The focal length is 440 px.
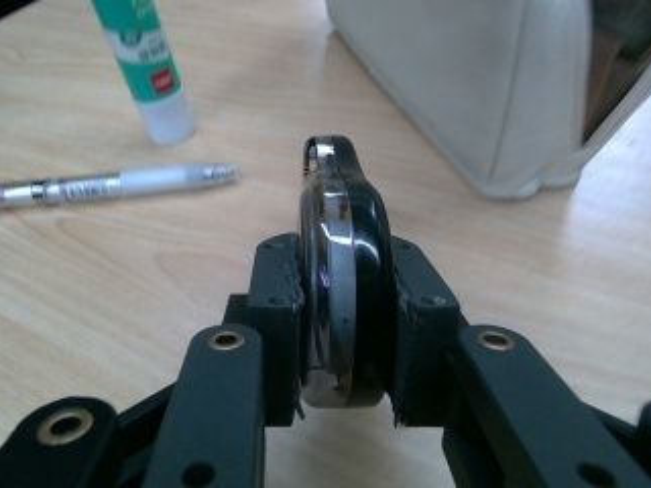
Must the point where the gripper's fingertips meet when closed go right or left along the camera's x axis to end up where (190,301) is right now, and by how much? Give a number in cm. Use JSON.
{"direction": "left", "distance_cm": 5.1}

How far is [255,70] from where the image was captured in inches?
10.60

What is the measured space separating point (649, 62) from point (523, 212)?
6.0 centimetres

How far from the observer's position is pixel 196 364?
0.208 feet

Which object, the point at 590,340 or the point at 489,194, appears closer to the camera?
the point at 590,340

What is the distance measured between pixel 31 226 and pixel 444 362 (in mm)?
195

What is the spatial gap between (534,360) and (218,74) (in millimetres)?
256

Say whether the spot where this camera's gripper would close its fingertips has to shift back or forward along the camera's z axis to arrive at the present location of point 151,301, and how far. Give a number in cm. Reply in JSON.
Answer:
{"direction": "forward", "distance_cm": 4.8}

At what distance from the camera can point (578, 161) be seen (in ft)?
0.56

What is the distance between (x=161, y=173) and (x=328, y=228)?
136 mm

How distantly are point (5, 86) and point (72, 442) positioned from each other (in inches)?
12.98

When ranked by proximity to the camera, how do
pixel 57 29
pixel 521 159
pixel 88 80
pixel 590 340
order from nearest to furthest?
pixel 590 340 < pixel 521 159 < pixel 88 80 < pixel 57 29

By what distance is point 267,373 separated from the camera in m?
0.08

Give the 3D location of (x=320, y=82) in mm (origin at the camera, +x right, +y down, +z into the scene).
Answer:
(-3, -93, 253)

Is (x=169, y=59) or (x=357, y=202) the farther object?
(x=169, y=59)

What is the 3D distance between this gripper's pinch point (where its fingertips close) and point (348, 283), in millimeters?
33

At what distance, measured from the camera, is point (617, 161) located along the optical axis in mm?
190

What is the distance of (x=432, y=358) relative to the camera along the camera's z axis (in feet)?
0.25

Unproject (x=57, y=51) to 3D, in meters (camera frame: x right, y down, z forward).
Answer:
(-0.199, -0.143, 0.315)

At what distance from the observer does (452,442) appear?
0.07 metres

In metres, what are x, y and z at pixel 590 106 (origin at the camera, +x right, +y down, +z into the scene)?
(0.088, -0.046, 0.152)

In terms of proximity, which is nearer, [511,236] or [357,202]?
[357,202]

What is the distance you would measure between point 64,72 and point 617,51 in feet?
1.03

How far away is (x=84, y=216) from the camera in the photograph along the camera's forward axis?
0.636 ft

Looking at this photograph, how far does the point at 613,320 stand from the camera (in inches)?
5.63

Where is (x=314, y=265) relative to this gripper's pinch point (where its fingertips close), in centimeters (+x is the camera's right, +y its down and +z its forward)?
(-0.4, -0.2, -3.0)

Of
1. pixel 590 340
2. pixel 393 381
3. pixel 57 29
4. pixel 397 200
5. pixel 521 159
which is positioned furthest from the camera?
pixel 57 29
